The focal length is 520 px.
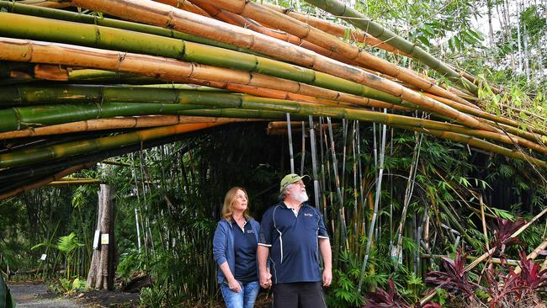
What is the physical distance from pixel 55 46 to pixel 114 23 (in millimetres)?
320

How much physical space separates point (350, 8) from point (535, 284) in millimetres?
1952

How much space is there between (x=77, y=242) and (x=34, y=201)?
1.73 metres

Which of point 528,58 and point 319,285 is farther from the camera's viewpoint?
point 528,58

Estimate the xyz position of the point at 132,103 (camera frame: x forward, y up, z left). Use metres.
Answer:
(2.04, 0.20, 0.56)

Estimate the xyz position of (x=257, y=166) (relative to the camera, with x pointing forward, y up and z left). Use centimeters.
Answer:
(411, -10, 12)

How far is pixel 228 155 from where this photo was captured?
397cm

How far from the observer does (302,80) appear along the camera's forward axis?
2068mm

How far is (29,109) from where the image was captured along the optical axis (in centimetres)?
170

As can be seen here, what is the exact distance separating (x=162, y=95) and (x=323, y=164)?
1.65 meters

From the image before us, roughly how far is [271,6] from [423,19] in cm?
136

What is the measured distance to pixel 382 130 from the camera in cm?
340

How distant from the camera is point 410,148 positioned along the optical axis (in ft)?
12.1

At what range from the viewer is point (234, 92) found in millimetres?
2303

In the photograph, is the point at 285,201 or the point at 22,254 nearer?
the point at 285,201

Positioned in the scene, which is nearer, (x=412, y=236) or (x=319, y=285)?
(x=319, y=285)

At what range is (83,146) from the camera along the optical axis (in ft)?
7.97

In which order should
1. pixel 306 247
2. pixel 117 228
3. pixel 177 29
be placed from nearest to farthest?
1. pixel 177 29
2. pixel 306 247
3. pixel 117 228

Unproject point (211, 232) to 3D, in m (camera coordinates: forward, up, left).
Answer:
(3.76, -0.57, 0.45)

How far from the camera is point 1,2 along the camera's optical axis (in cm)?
150

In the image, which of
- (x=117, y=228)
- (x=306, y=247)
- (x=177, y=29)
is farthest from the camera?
(x=117, y=228)

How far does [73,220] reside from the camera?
771 cm

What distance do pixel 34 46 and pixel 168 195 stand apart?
2.69 m
